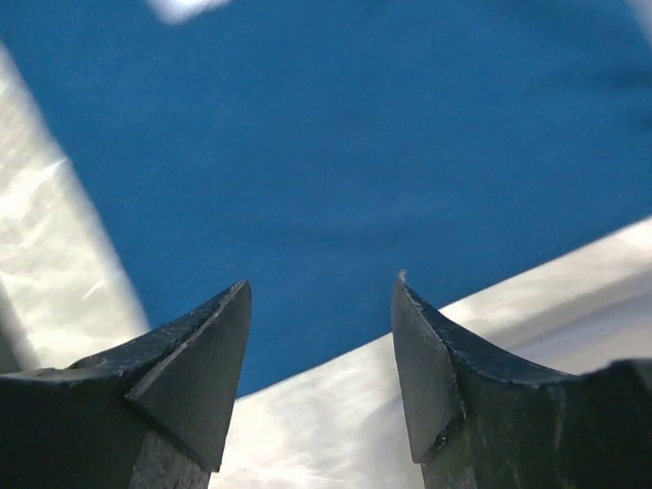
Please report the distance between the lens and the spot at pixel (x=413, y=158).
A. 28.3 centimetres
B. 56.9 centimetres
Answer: A
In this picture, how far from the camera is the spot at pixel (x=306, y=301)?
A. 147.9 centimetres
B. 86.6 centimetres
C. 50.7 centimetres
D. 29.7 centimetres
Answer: D
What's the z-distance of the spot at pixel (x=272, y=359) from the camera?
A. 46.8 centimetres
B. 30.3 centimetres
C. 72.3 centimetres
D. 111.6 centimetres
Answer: B
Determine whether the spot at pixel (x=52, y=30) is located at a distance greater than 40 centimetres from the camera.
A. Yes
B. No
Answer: B
